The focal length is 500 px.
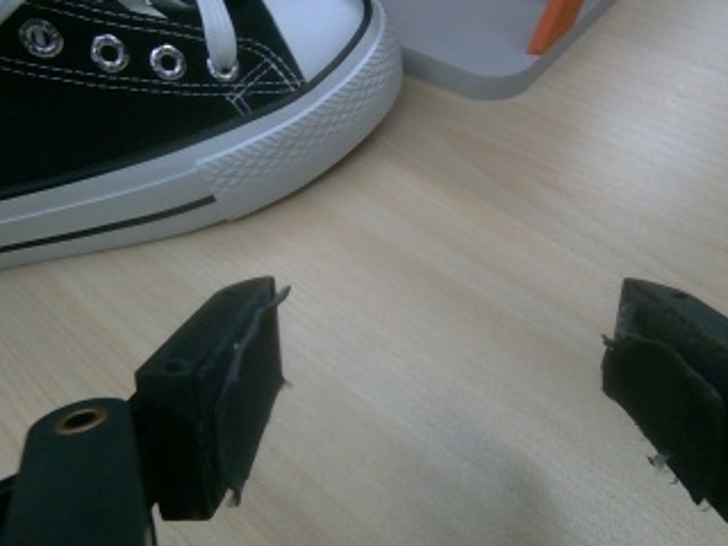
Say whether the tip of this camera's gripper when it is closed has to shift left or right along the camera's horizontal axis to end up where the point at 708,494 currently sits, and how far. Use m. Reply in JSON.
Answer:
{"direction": "right", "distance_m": 0.034}

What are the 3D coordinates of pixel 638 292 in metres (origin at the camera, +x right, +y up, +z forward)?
(0.049, -0.003, 0.085)

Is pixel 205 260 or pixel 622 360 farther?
pixel 205 260

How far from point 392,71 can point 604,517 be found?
166 millimetres

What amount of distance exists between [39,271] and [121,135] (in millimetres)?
62

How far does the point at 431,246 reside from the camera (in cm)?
17.8

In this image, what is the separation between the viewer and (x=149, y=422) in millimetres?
65

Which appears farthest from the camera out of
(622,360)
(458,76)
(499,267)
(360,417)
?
(458,76)

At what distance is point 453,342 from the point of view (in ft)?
0.506

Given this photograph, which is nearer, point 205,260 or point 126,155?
point 126,155

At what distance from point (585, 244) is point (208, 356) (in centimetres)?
14.9

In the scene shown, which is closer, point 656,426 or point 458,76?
point 656,426

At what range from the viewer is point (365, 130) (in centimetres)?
19.1

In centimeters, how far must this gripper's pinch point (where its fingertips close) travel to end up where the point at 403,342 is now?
4.7

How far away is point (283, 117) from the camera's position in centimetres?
16.9

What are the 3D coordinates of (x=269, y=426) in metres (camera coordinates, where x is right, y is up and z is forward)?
(-0.026, -0.044, 0.142)

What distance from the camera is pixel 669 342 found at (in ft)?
0.253

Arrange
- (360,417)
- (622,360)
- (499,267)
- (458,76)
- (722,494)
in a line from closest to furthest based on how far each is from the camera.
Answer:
(722,494) → (622,360) → (360,417) → (499,267) → (458,76)

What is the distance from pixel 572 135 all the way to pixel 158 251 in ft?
0.575

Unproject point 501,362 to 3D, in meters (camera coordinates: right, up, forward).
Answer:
(0.042, -0.028, 0.149)

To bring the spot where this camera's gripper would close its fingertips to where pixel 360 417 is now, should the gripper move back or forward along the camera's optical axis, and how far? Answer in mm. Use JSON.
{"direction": "forward", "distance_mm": 31}

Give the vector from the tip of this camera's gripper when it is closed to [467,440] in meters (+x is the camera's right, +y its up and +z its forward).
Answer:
(0.012, -0.040, 0.025)

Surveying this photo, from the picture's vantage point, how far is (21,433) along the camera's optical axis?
0.146 metres

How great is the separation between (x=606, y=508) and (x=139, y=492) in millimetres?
118

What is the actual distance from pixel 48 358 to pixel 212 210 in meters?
0.068

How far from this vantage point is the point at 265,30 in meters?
0.171

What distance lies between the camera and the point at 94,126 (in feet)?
0.507
